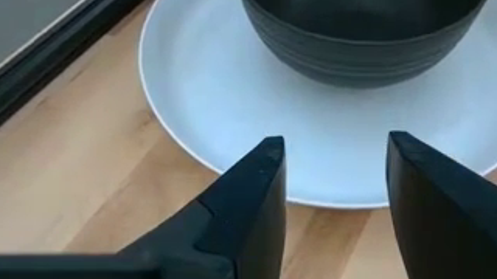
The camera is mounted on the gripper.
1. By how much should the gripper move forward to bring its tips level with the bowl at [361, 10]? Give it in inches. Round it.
9
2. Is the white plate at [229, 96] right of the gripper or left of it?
left
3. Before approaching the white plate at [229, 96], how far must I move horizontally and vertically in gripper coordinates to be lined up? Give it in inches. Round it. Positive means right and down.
-2, 3
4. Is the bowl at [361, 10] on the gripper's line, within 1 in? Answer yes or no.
no
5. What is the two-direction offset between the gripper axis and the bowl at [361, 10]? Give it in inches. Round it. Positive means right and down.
2, 1
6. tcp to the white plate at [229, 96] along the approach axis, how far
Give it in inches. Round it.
8
